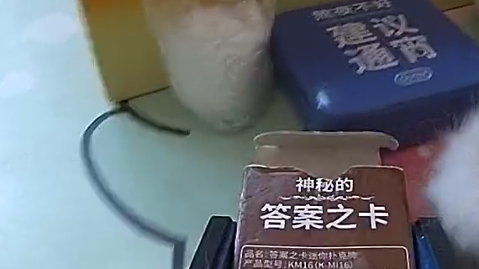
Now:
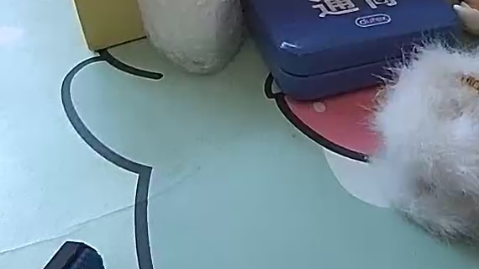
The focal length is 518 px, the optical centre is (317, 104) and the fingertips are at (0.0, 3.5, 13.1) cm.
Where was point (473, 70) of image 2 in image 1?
out of view
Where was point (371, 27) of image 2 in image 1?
[412, 84]
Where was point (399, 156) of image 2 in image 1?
[456, 238]
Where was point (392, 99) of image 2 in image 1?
[444, 173]
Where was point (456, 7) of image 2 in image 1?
out of view
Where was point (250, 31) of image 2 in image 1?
[282, 85]
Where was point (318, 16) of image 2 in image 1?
[355, 72]
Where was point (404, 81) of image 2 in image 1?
[456, 153]
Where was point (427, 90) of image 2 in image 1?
out of view
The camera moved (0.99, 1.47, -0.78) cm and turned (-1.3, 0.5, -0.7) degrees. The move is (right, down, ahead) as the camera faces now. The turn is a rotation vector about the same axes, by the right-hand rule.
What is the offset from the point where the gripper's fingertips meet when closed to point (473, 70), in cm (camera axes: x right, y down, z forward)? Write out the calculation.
In image 1: out of view, so can't triangulate
Depth by eye ≈ 12.8 cm
Right of the camera ≈ 4.0 cm
Down from the camera ≈ -0.9 cm
Offset = (right, down, depth) - fingertips = (4.0, -0.9, 12.8) - (0.0, 3.5, 13.1) = (4.0, -4.4, -0.3) cm
Is that point where the fingertips would close? no
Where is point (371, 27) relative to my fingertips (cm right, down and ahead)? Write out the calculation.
In image 1: (412, 84)
Lens distortion: small
With the camera's turn undone = (412, 84) rotated by (1.3, -0.5, 0.7) degrees = (408, 73)
Parallax in y = 73 - 27 = 46 px
Pixels from centre = 73 - 104 = -31 px
Depth = (focal length × move down - pixels from centre × move ahead) / parallax = (518 × 1.47 - (-31) × (-0.78)) / 46 = (761.46 - 24.18) / 46 = 737.28 / 46 = 16.0 cm
Right of the camera = (x - centre x) × depth / focal length = (371 - 317) × 16.0 / 518 = 1.7 cm
Down from the camera = (y - centre y) × depth / focal length = (27 - 104) × 16.0 / 518 = -2.4 cm
Offset = (right, down, depth) - fingertips = (1.7, -2.4, 16.0) - (0.0, 3.5, 13.1) = (1.7, -5.9, 2.9) cm
Is that point where the fingertips would close? no
